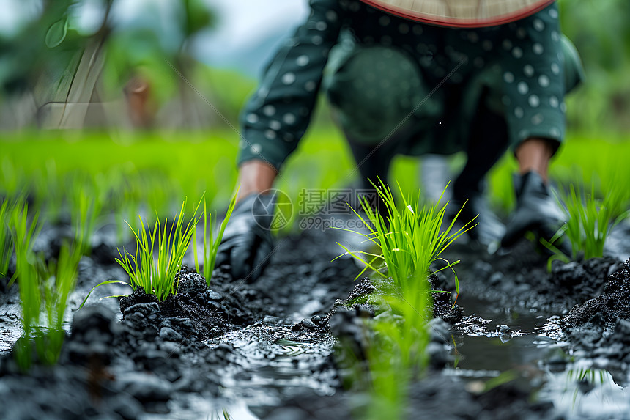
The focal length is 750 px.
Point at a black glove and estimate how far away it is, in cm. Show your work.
Pixel: (248, 237)
Endpoints: (237, 278), (260, 194)
Span in the image = √((260 - 237)² + (278 - 194)²) = 87 px
Physical span ≈ 14.0 cm
Depth = focal length · physical span / span in the image = 750 · 14.0 / 87 = 120.7 cm
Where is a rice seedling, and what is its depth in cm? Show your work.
Pixel: (406, 238)
Endpoints: (338, 242), (475, 225)
Span in the image = √((475 - 338)² + (242 - 225)²) = 138 px
Physical span ≈ 18.9 cm
Depth = focal length · physical span / span in the image = 750 · 18.9 / 138 = 102.7 cm
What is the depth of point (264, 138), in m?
1.318
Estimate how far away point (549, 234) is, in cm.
121.4
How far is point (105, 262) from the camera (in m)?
1.358
